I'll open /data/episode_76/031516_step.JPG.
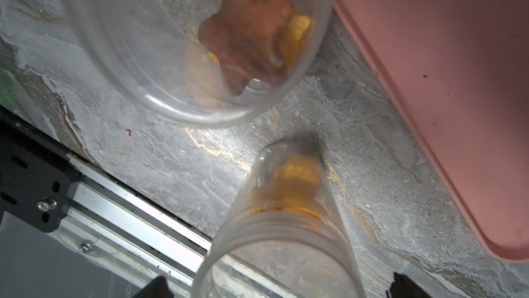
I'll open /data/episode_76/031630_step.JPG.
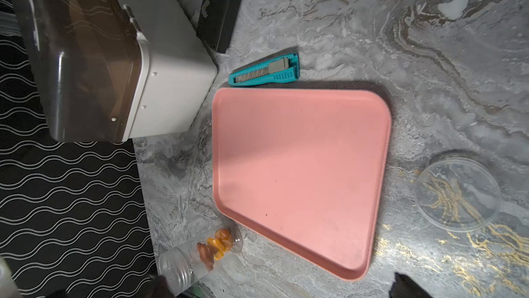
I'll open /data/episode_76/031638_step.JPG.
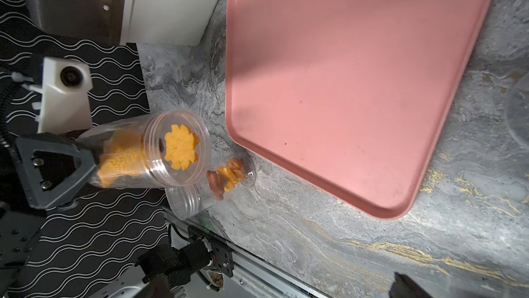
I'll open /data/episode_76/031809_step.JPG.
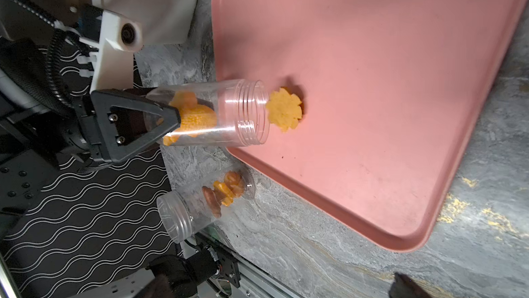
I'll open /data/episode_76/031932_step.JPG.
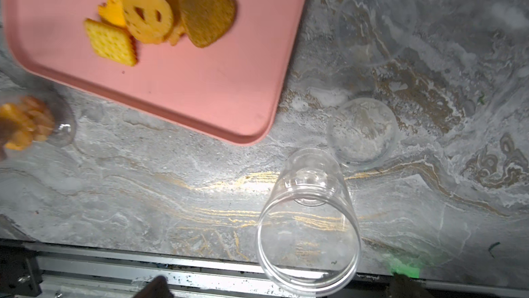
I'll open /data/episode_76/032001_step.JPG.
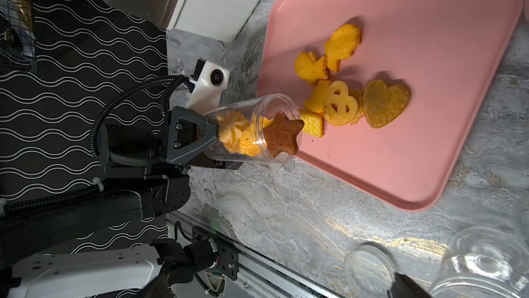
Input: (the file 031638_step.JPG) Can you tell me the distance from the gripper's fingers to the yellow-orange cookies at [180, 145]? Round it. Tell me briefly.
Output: roughly 16 cm
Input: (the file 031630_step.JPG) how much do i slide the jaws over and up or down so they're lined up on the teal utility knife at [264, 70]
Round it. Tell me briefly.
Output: Shift 3 cm left and 5 cm up.
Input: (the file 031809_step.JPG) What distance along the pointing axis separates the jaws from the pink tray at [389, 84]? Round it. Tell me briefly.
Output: The pink tray at [389, 84]: 12 cm.
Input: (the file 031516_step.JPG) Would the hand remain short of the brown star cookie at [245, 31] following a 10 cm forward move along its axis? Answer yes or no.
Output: no
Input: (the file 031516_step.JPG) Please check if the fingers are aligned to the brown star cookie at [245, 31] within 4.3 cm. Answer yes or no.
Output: no
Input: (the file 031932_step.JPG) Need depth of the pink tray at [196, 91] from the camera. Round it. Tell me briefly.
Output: 24 cm from the camera.
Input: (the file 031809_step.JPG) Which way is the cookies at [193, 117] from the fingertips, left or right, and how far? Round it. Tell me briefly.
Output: About 9 cm left, I think.
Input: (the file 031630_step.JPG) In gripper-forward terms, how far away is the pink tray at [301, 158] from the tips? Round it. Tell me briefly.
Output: Something like 23 cm.
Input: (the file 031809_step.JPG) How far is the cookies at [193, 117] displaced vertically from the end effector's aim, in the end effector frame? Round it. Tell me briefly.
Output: Shift 2 cm up to line up.
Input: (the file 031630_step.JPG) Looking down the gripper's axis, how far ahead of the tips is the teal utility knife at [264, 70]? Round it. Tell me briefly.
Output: 29 cm from the fingertips.
